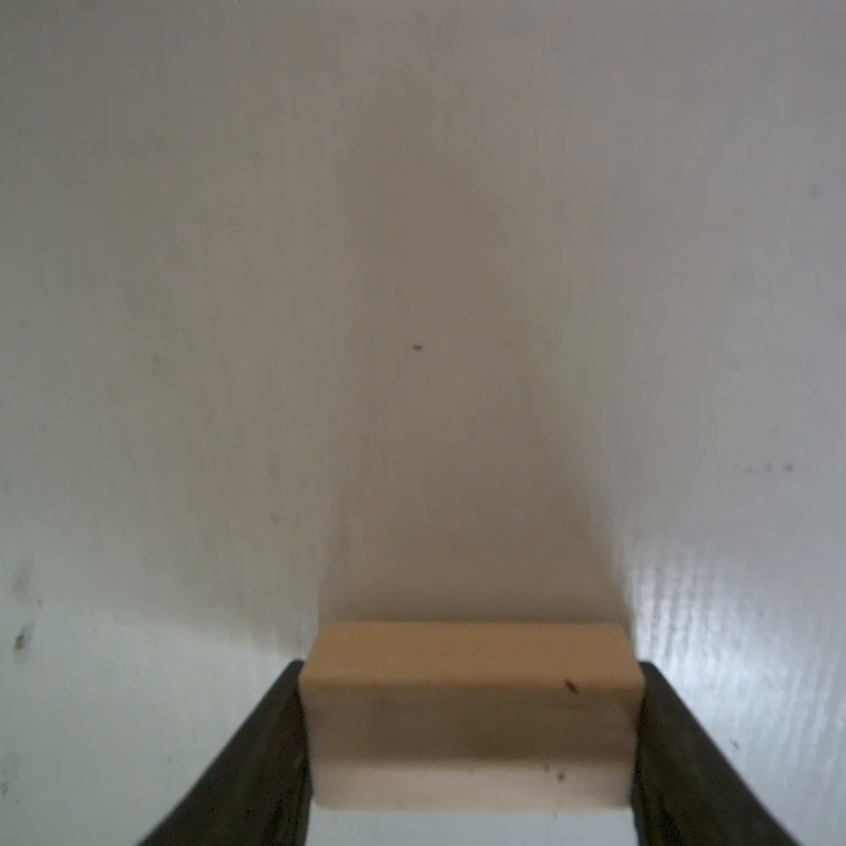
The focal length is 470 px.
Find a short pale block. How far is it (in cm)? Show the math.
Position in the image: (470, 688)
Endpoints: (305, 715), (637, 719)
Apparent size = sqrt((637 - 305)**2 + (719 - 715)**2) = 332 px
Physical size ~ 5.6 cm
Distance from the camera = focal length * physical size / apparent size = 470 * 5.6 / 332 = 7.9 cm
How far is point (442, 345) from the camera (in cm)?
8.2
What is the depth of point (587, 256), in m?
0.077
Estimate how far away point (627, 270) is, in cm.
7.7
